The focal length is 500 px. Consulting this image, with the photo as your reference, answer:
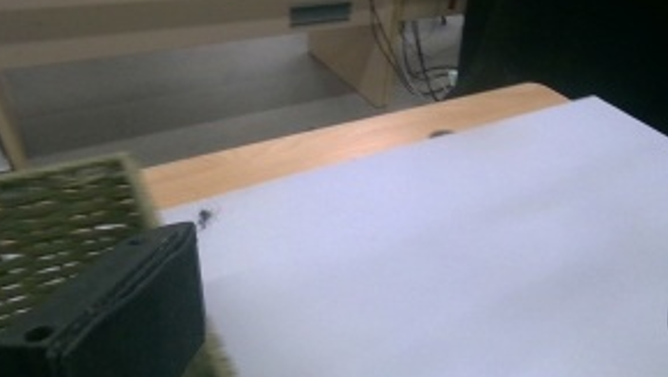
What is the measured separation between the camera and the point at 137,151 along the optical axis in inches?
63.04

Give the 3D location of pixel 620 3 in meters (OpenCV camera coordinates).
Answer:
(0.779, -0.504, 1.308)

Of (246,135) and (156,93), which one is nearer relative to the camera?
(246,135)

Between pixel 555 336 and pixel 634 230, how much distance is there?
171 millimetres

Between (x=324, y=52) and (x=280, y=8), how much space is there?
0.65 m

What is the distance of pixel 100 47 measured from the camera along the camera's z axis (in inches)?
53.57

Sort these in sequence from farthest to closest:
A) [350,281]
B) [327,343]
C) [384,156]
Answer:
[384,156]
[350,281]
[327,343]

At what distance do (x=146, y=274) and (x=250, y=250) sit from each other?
0.33 meters

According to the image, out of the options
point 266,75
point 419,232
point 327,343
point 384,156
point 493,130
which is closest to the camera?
point 327,343

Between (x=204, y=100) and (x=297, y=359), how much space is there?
1676 mm

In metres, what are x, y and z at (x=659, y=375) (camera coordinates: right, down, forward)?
(0.225, 0.129, 0.318)

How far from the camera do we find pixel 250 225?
430 millimetres

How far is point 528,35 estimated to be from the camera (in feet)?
5.10

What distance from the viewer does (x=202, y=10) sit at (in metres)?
1.43

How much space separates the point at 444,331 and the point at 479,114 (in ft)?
1.26

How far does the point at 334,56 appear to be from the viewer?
2118 millimetres

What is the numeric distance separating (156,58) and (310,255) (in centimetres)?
196.4

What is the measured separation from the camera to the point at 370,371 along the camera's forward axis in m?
0.32

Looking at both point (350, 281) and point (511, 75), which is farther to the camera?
point (511, 75)

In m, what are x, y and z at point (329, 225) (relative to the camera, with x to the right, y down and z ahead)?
(-0.003, 0.032, 0.433)

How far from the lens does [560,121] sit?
1.997 ft

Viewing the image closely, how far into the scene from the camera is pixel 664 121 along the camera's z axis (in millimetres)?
1219
